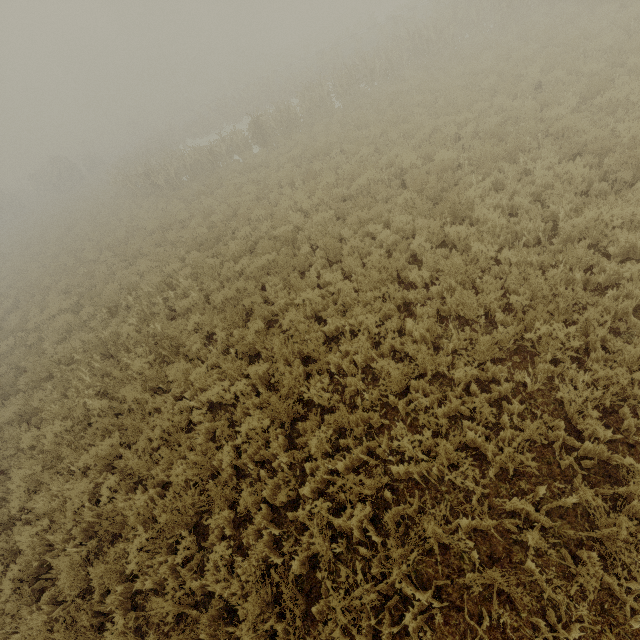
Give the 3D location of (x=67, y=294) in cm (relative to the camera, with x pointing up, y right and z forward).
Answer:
(114, -1127, 1428)

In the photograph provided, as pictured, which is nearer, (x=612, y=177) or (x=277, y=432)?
(x=277, y=432)

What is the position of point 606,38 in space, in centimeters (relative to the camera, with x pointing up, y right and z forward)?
(942, 958, 1070)

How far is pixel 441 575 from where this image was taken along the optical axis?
11.5 feet

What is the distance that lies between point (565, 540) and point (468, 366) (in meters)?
2.44

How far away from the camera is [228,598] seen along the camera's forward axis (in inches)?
160

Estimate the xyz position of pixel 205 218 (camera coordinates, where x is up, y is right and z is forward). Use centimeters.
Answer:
(430, -485, 1355)

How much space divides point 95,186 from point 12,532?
3479 centimetres

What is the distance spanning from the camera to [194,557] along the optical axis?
4.62 meters

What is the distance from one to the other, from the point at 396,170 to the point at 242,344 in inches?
303

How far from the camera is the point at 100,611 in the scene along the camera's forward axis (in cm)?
477

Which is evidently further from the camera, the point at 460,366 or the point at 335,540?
the point at 460,366

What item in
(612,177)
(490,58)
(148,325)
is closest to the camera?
(612,177)

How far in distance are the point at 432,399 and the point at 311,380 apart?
6.91 feet

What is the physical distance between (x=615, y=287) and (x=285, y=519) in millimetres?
6171

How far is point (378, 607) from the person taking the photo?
12.2 feet

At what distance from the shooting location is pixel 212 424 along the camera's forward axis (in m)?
6.22

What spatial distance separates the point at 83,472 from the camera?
22.6 feet

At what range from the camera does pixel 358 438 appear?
16.9 ft

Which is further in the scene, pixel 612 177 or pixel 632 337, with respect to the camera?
pixel 612 177

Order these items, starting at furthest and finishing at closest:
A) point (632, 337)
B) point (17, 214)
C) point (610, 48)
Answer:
point (17, 214), point (610, 48), point (632, 337)

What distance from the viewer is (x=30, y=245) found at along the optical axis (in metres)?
24.5
